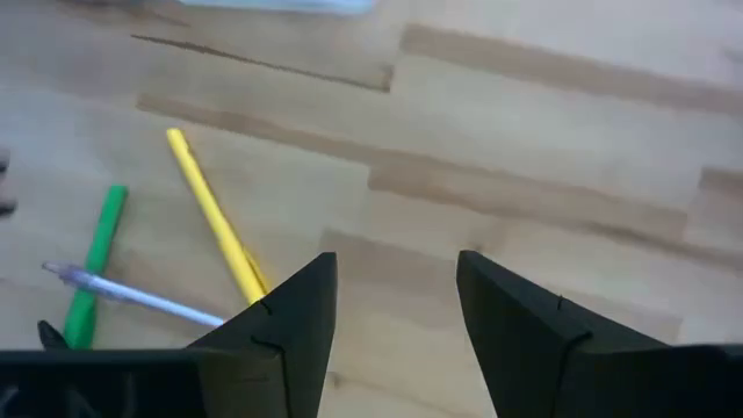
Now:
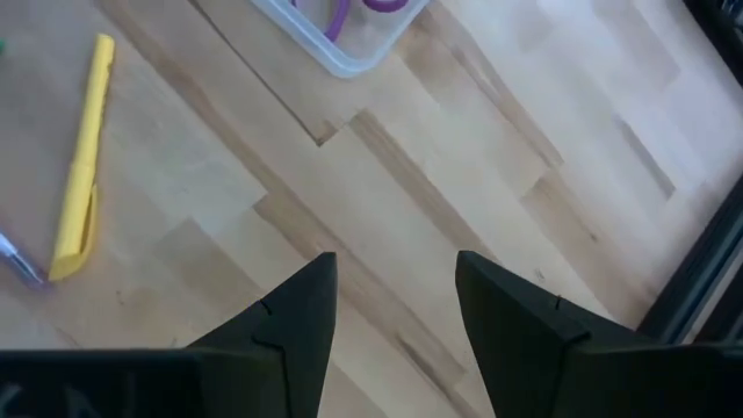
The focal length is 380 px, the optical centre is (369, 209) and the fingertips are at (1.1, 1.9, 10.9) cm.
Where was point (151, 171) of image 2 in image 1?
[271, 210]
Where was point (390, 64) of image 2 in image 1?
out of view
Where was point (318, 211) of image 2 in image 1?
[427, 153]
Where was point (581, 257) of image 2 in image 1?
out of view
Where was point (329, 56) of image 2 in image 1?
[335, 2]
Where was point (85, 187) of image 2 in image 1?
[238, 253]
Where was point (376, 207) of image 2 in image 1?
[480, 111]
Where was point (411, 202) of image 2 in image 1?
[513, 81]
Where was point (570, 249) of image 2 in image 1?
out of view
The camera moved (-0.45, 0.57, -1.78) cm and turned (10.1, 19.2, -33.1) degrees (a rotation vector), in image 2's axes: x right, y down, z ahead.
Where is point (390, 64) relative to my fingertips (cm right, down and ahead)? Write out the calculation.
In image 1: out of view, so can't triangulate
Estimated depth ≈ 26.8 cm
Right of the camera = (x - centre x) * depth / focal length = (390 - 369) * 26.8 / 380 = 1.5 cm
Down from the camera = (y - centre y) * depth / focal length = (64 - 209) * 26.8 / 380 = -10.2 cm
From the fingertips = (right, down, depth) - fingertips = (1.5, -10.2, 26.8) - (1.1, 1.9, 10.9) = (0.4, -12.1, 15.9) cm
Would closing now pinch that exact spot? no
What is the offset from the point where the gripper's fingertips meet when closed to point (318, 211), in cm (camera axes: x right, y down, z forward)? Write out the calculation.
In image 1: (427, 153)
Lens distortion: small
Without the rotation = (427, 153) rotated by (-10.1, -19.2, 33.1) degrees = (307, 222)
Parallax in x = 307 - 318 = -11 px
Pixels from centre = 307 - 369 = -62 px
Depth = (focal length * move right - pixels from centre * move ahead) / parallax = (380 * (-0.45) - (-62) * (-1.78)) / (-11) = (-171 - 110.36) / (-11) = -281.36 / (-11) = 25.6 cm
Right of the camera = (x - centre x) * depth / focal length = (318 - 369) * 25.6 / 380 = -3.4 cm
Down from the camera = (y - centre y) * depth / focal length = (211 - 209) * 25.6 / 380 = 0.1 cm
From the fingertips = (right, down, depth) - fingertips = (-3.4, 0.1, 25.6) - (1.1, 1.9, 10.9) = (-4.5, -1.8, 14.7) cm
Would closing now pinch that exact spot? no
